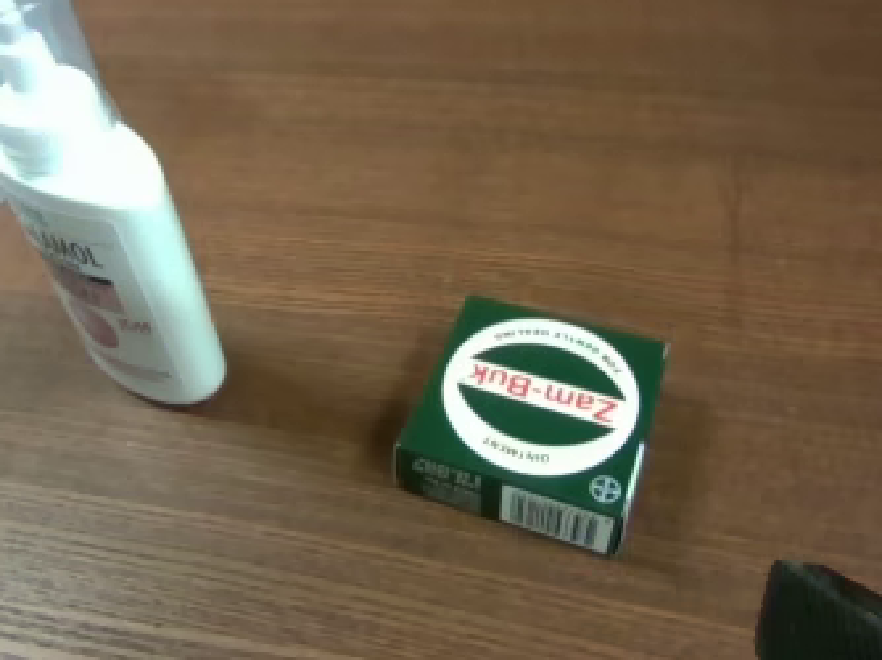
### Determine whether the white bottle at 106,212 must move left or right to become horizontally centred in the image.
right

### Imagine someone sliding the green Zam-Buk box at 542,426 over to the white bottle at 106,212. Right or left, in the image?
left

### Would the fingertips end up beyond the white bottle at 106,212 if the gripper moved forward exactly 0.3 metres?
yes

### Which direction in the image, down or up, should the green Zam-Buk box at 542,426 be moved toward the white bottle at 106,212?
up

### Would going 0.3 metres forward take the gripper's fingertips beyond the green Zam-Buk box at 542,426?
yes

